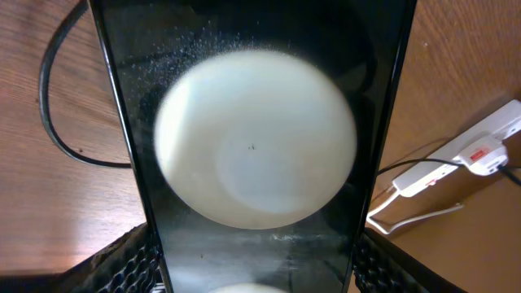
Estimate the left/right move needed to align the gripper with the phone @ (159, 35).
It comes to 2.2 cm left.
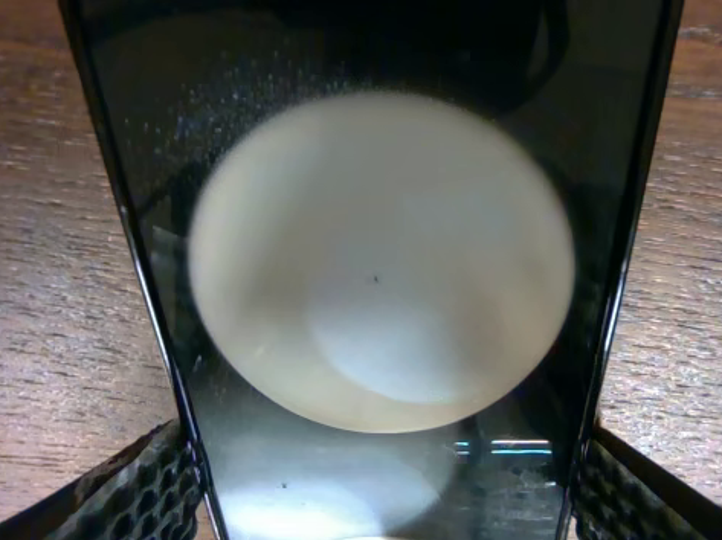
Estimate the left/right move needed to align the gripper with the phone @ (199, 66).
It comes to 2.4 cm left.
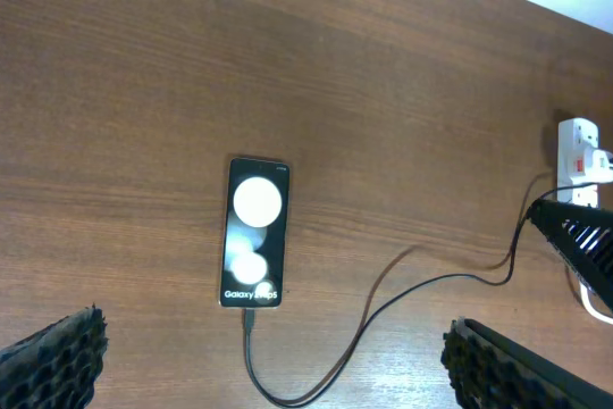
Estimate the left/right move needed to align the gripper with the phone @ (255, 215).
It comes to 3.1 cm left.
